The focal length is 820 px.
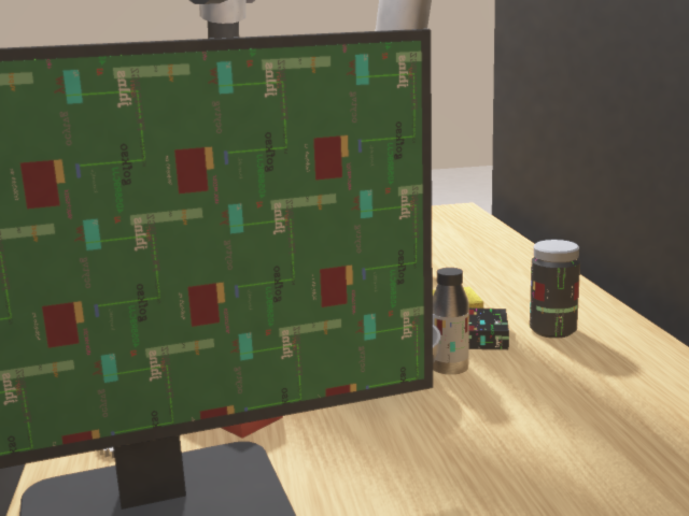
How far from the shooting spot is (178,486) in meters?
0.710

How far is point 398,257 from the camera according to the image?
0.708 meters

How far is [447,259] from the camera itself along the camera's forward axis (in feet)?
4.552

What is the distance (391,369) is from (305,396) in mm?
81

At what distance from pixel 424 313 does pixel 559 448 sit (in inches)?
7.76

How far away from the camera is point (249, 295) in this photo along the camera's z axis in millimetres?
674

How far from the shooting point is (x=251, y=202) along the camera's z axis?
2.144ft

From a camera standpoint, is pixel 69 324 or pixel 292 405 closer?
pixel 69 324

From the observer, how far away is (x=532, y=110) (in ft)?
5.040

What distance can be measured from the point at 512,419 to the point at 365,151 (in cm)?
34.4

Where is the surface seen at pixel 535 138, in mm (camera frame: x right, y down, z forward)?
(356, -224, 1532)

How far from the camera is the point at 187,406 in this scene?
68.3 cm

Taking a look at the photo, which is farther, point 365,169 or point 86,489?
point 86,489

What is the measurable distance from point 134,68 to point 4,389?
0.865 feet

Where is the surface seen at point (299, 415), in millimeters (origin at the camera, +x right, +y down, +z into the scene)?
(-47, 167, 871)

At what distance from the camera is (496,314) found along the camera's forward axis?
1.060m

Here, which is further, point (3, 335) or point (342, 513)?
point (342, 513)

